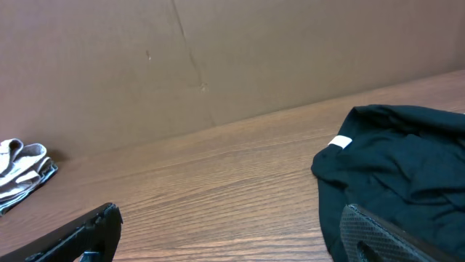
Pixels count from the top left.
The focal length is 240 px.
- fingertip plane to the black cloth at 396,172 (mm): 171
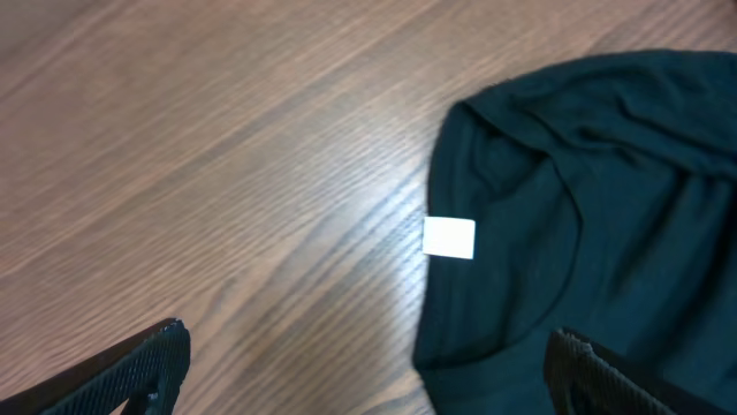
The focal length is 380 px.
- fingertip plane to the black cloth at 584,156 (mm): 189
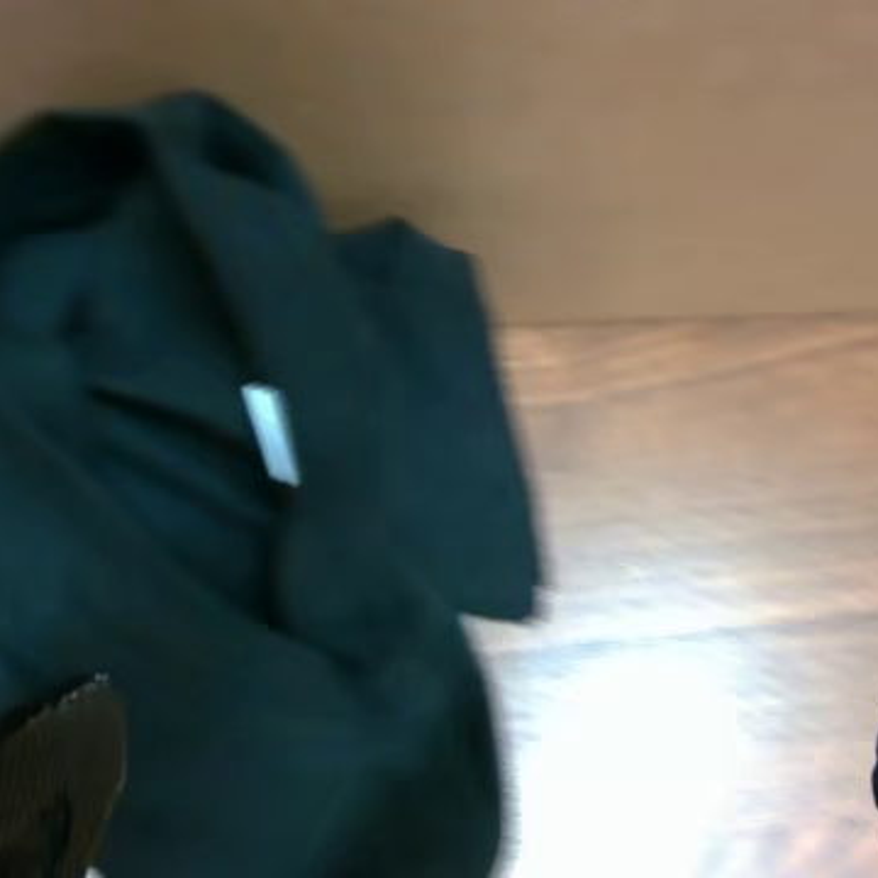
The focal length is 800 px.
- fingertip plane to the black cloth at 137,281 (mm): 161
